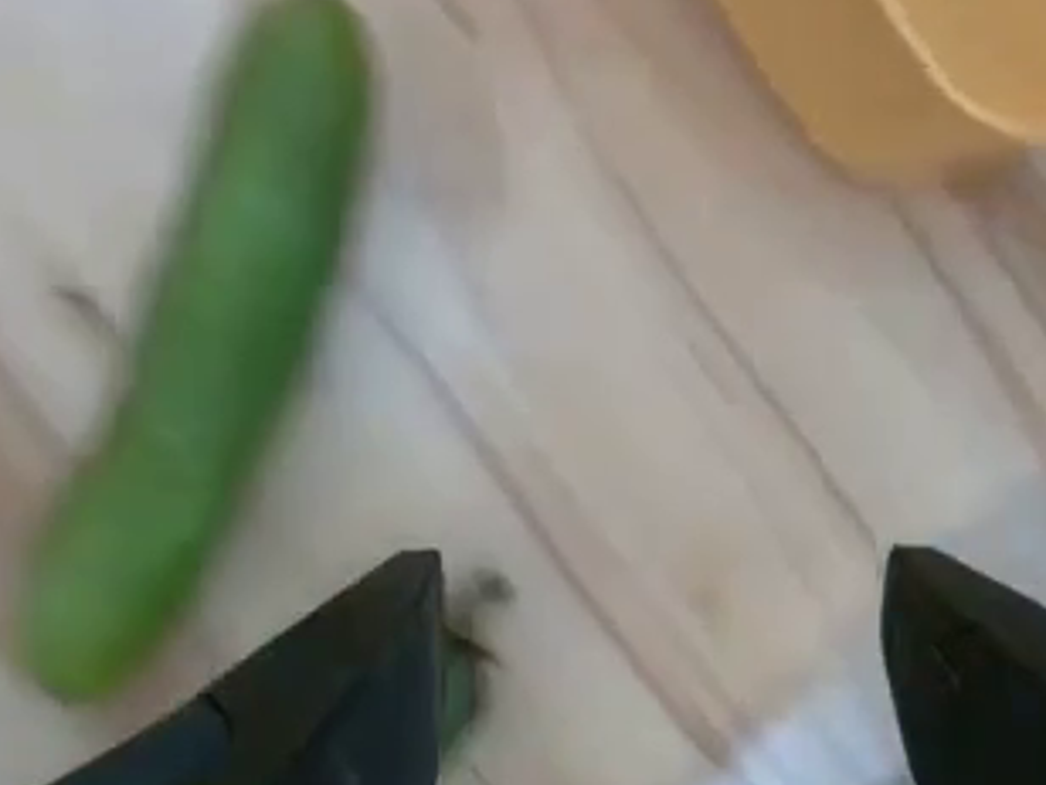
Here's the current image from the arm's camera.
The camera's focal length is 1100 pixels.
- Which border of the image, left or right, is nearer to the green cucumber?
a: left
b: right
- a
- Which side of the image is free of the green cucumber, left or right?
a: left
b: right
- b
